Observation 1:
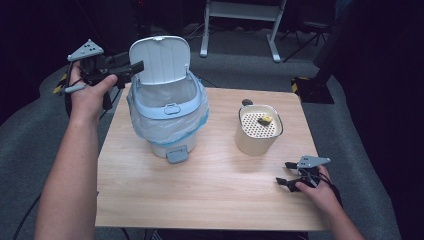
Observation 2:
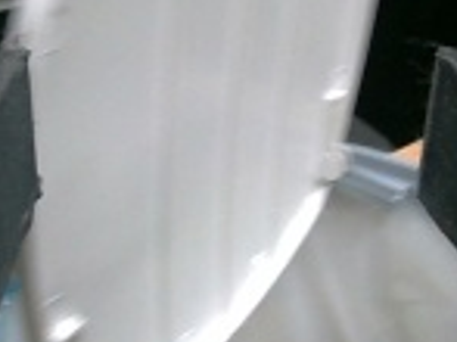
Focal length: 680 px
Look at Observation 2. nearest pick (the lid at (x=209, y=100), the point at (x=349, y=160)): lid at (x=209, y=100)
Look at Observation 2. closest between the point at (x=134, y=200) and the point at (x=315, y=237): point at (x=134, y=200)
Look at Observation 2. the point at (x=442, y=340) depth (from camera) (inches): 11
